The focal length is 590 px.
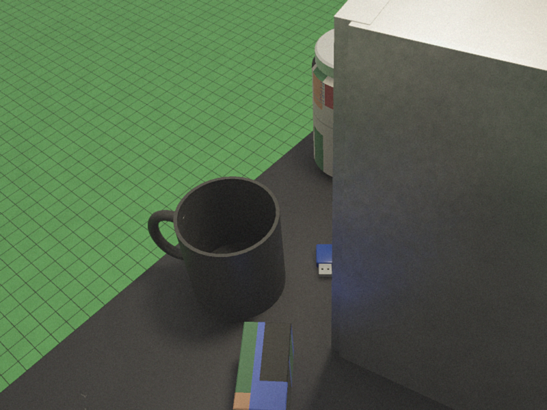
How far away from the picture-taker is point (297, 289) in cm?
54.3

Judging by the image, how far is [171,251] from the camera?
54.6cm

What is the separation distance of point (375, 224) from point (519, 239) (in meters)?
0.082

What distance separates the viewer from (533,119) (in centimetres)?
24.9

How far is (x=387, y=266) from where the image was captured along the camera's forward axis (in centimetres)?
37.4

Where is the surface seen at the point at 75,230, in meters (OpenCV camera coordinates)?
(-0.598, 0.077, 1.767)

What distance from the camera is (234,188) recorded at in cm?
52.2

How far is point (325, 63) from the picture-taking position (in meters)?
0.536

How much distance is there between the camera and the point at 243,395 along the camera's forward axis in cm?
42.8

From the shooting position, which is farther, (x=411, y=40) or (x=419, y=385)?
(x=419, y=385)

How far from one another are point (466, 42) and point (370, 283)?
19.3 centimetres

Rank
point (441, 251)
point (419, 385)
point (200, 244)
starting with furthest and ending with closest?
1. point (200, 244)
2. point (419, 385)
3. point (441, 251)

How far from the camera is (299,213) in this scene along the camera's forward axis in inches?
23.82

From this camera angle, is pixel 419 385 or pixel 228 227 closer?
pixel 419 385

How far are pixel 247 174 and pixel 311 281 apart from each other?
134.6 centimetres

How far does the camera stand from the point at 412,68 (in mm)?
262

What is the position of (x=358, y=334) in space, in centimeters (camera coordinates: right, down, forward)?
(6.6, 10.0, 45.2)

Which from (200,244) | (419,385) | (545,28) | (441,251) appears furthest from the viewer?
(200,244)

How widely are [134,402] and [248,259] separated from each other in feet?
0.500

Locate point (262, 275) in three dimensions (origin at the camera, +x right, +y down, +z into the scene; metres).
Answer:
(-0.009, 0.059, 0.490)

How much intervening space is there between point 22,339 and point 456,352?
139.0cm

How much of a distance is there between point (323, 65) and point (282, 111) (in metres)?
1.555
